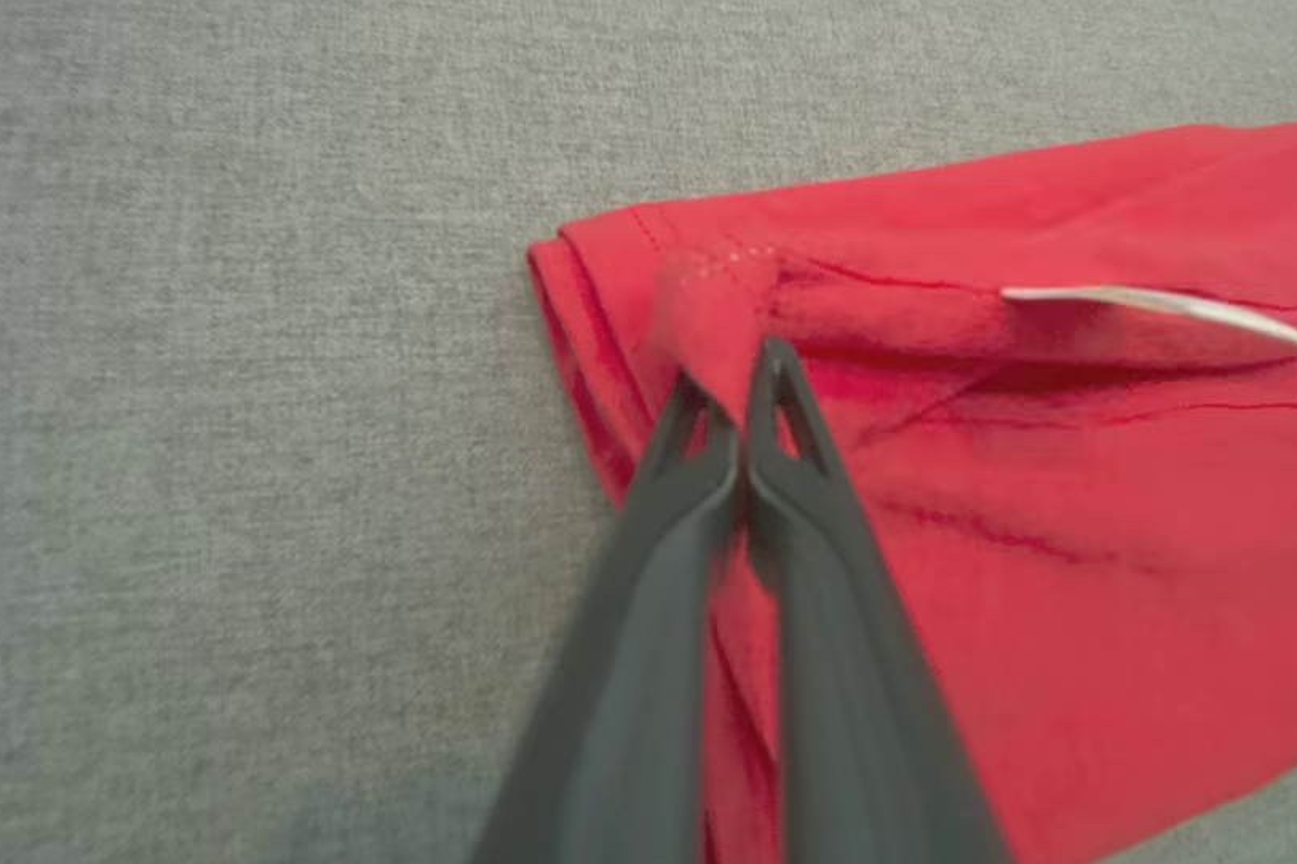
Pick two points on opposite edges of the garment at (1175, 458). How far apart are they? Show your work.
True span ≈ 14.5 cm
Opposite edges: (1125, 138), (1228, 797)
Span in the image = √((1228 - 1125)² + (797 - 138)²) = 667 px
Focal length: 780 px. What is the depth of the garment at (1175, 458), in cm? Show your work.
Depth = focal length · true span / span in the image = 780 · 14.5 / 667 = 17.0 cm
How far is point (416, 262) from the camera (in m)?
0.132
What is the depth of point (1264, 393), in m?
0.176
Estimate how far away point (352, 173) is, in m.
0.134
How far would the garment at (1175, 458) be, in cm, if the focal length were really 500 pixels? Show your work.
Depth = focal length · true span / span in the image = 500 · 14.5 / 667 = 10.9 cm
